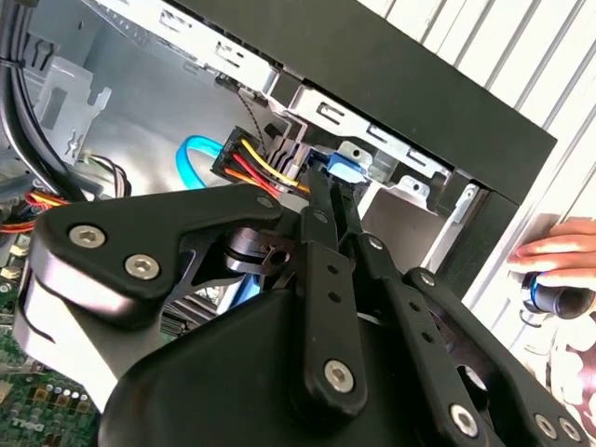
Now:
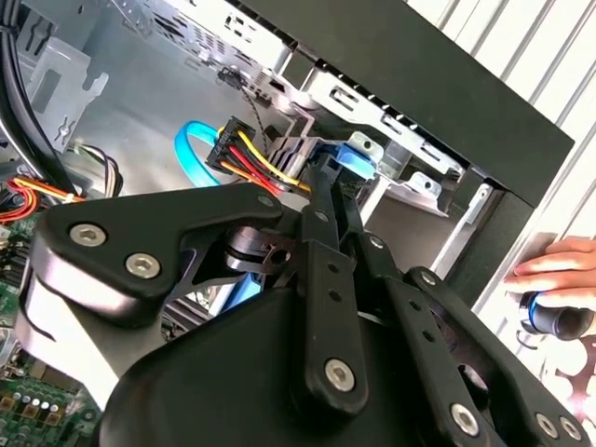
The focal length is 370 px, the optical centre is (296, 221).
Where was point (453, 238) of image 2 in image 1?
[442, 236]
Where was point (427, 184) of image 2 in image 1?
[416, 186]
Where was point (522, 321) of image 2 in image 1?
[525, 301]
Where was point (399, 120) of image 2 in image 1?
[384, 130]
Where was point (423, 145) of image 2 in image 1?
[409, 152]
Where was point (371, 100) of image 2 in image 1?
[356, 113]
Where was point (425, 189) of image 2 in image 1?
[414, 191]
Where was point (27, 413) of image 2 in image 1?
[60, 402]
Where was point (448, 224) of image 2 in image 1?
[439, 221]
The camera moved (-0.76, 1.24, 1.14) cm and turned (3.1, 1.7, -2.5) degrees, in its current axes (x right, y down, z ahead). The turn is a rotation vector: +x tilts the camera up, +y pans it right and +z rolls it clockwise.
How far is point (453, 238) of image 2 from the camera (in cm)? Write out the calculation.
In image 1: (442, 236)
Lens distortion: small
Corrected for the turn = (442, 236) rotated by (-3.1, -1.7, 2.5) degrees = (429, 262)
Disparity in x = 429 − 453 = -24 px
Pixels from centre = 429 − 296 = 133 px
Depth = (focal length × move right − pixels from centre × move ahead) ÷ disparity = (370 × (-0.76) − 133 × 1.14) ÷ (-24) = (-281.2 − 151.62) ÷ (-24) = -432.82 ÷ (-24) = 18.0 cm
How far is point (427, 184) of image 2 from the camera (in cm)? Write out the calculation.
In image 1: (416, 186)
Lens distortion: small
Corrected for the turn = (416, 186) rotated by (-3.1, -1.7, 2.5) degrees = (405, 211)
Disparity in y = 211 − 184 = 27 px
Pixels from centre = 211 − 221 = -10 px
Depth = (focal length × move down − pixels from centre × move ahead) ÷ disparity = (370 × 1.24 − (-10) × 1.14) ÷ 27 = (458.8 − (-11.4)) ÷ 27 = 470.2 ÷ 27 = 17.4 cm
